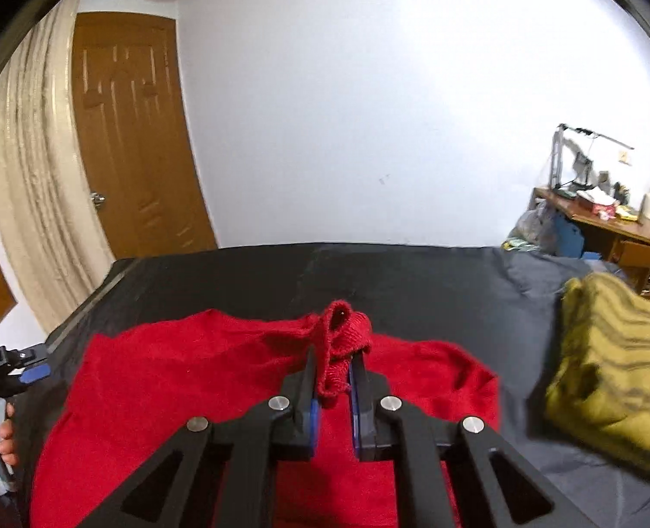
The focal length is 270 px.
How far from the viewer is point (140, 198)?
127.0 cm

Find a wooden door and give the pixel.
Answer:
(129, 128)

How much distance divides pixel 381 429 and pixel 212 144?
1902 millimetres

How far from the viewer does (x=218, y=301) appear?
13.61 inches

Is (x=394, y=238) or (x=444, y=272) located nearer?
(x=444, y=272)

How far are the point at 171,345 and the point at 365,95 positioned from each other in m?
1.43

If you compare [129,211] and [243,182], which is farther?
[243,182]

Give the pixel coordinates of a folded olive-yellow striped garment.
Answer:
(613,366)

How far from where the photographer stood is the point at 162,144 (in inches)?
53.91

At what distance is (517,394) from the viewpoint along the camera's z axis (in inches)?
6.51

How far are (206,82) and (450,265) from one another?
1.84 meters

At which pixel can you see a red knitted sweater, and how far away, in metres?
(193, 379), 0.219 metres

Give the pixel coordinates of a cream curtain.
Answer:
[33, 150]

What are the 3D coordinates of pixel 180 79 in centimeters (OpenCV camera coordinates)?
(-100.6, -130.1, 134.4)

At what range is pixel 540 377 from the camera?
0.559 ft

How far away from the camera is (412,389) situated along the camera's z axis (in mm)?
181

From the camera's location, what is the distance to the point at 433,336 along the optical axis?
24.3 cm

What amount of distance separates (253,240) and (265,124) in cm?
80.8

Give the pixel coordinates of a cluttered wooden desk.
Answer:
[614,224]

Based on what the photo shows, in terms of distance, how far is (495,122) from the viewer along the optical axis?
1083 mm

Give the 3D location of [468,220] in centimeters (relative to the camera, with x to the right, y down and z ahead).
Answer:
(83.2, -26.6, 140.6)
